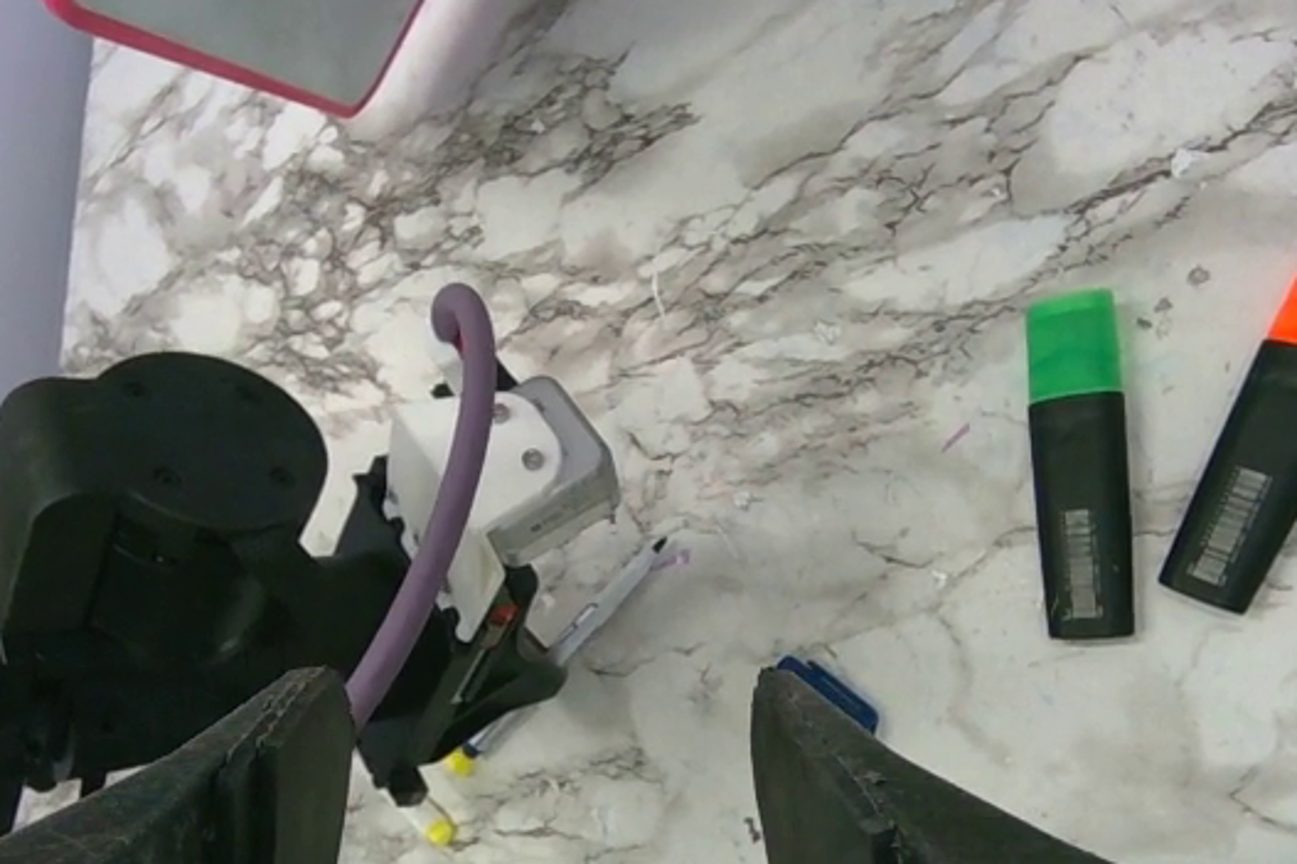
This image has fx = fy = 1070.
The longest side of the green highlighter at (x=1081, y=468) is approximately 106 millimetres.
